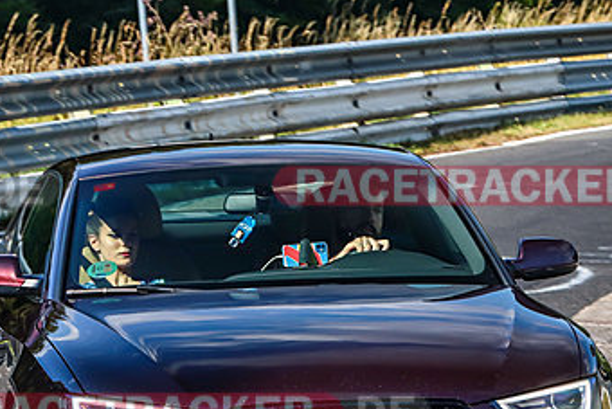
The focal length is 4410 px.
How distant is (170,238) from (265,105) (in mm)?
26495

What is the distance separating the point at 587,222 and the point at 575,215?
0.78 m

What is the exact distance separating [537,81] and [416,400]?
35.7 metres

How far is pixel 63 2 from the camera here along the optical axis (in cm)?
7762

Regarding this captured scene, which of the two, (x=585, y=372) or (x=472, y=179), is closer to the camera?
(x=585, y=372)

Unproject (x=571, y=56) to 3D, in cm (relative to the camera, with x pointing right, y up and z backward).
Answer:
(301, 167, -5002)

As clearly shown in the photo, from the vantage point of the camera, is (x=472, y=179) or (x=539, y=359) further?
(x=472, y=179)

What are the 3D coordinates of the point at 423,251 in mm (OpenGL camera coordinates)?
(408, -162, -15267)

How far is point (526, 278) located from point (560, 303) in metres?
10.2

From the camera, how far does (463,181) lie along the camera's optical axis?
125 feet

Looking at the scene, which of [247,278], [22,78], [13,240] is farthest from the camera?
[22,78]

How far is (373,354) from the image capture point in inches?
498

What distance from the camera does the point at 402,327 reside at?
13.2 metres

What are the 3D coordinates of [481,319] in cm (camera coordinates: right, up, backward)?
(54, -35, -1355)

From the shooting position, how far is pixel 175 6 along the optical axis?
252 ft

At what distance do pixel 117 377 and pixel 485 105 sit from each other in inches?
1329

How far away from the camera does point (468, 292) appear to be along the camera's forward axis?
14426 mm

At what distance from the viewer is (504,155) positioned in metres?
41.2

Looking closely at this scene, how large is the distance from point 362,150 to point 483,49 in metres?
30.5

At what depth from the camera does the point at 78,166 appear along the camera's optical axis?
16406 millimetres

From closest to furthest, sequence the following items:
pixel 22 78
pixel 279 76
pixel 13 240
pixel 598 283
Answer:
pixel 13 240
pixel 598 283
pixel 22 78
pixel 279 76

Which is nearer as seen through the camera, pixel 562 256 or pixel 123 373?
pixel 123 373

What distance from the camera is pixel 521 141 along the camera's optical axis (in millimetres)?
44460
